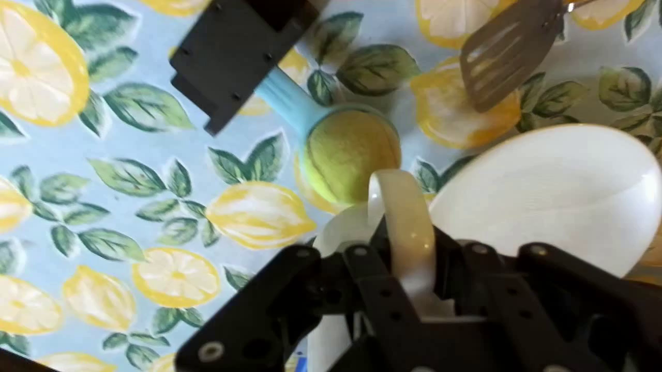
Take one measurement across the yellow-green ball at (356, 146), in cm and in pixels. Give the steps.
Actual size: about 6.4 cm
Opposite edges: (314, 189), (384, 119)
Apparent size = sqrt((384 - 314)^2 + (189 - 119)^2) = 99 px
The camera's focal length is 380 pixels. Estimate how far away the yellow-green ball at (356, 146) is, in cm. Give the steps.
Distance from the camera = focal length * actual size / apparent size = 380 * 6.4 / 99 = 24.6 cm
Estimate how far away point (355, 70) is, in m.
0.27
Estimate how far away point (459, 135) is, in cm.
30.4
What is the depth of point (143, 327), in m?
0.39
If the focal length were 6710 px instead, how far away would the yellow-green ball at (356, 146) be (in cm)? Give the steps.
Distance from the camera = focal length * actual size / apparent size = 6710 * 6.4 / 99 = 433.8 cm
